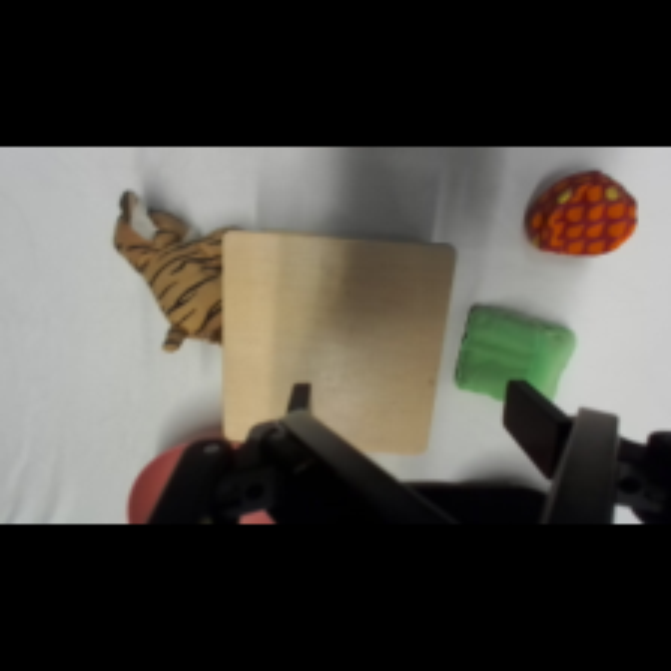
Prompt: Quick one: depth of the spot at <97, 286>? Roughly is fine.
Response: 35 centimetres

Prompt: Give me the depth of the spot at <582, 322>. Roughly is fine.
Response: 35 centimetres

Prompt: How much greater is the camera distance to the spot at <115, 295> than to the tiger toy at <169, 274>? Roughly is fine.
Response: 7 centimetres

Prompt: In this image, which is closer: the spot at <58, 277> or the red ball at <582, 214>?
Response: the red ball at <582, 214>

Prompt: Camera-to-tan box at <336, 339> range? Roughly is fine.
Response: 25 centimetres

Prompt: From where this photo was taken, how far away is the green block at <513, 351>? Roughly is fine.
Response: 32 centimetres

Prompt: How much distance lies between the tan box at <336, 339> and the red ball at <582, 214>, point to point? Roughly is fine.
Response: 22 centimetres

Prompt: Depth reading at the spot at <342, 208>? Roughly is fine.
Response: 33 centimetres

